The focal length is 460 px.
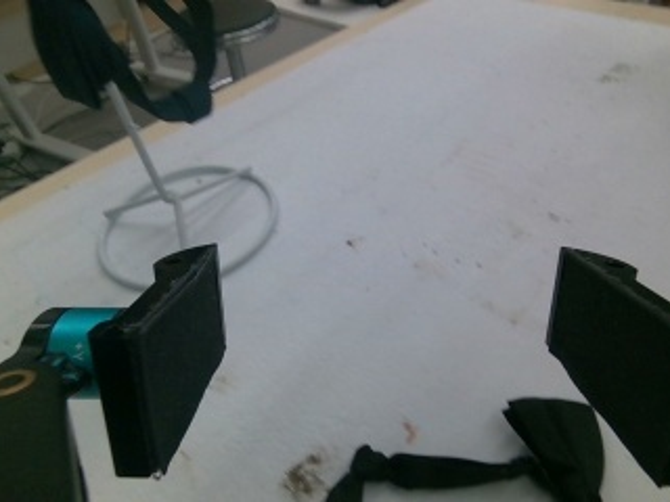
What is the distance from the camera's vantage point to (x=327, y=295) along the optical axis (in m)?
0.292

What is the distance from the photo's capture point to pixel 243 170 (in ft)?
1.272

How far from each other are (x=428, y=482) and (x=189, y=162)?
0.329 metres

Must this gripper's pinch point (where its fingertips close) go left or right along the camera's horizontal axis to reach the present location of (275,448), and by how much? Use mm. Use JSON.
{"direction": "left", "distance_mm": 41}

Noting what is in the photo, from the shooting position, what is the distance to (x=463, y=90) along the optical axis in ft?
1.494

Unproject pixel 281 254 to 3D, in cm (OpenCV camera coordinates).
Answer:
(-3.7, 0.2, 32.2)

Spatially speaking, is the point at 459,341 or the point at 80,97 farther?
the point at 459,341

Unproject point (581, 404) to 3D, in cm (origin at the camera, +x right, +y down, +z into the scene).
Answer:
(11.9, 7.5, 21.7)

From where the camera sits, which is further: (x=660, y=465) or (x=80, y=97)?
(x=80, y=97)

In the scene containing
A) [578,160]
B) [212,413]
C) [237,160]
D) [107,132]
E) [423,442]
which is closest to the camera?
[423,442]

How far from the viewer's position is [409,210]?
34.1cm

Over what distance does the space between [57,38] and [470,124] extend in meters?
0.332

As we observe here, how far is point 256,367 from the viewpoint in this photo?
0.261m

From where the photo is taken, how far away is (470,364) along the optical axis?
9.81 inches

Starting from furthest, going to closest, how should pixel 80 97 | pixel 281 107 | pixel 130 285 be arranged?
pixel 281 107, pixel 130 285, pixel 80 97

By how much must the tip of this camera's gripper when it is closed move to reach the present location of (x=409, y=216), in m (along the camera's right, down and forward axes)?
(0.044, -0.033, 0.223)

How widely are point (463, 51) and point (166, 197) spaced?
38.3 centimetres

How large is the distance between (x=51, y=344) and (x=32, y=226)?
36.0cm

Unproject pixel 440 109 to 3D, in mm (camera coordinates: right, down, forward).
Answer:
(102, -136, 435)

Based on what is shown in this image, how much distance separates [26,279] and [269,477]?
9.44 inches

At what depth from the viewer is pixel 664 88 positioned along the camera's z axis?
424 mm

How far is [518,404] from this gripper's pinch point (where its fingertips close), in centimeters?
14.2

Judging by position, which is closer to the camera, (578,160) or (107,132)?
(578,160)

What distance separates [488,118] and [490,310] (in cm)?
22.1

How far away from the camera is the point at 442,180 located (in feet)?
1.182

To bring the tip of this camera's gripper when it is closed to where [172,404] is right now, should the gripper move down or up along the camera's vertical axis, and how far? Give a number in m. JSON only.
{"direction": "down", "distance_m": 0.018}

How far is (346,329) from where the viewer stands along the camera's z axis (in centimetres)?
27.3
